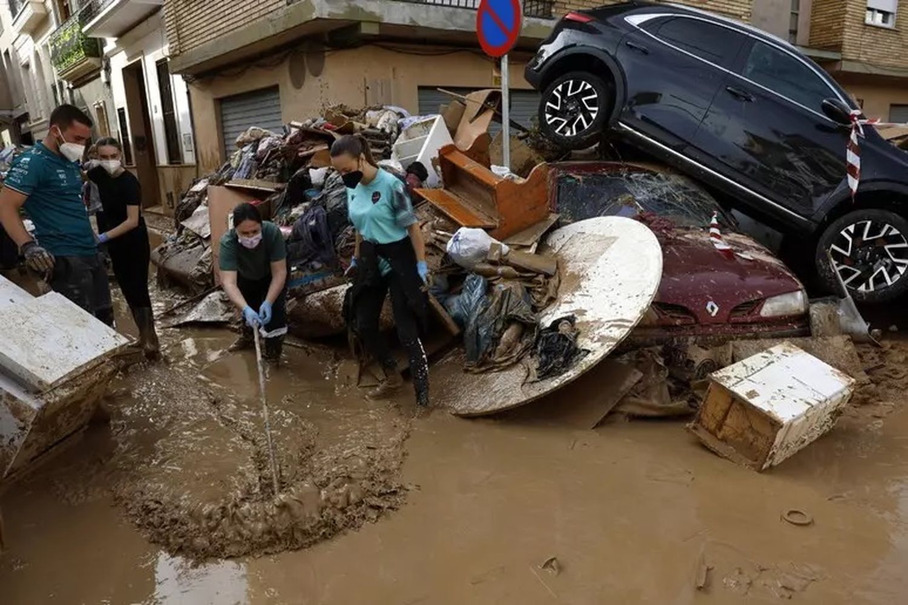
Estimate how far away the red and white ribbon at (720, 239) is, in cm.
450.8
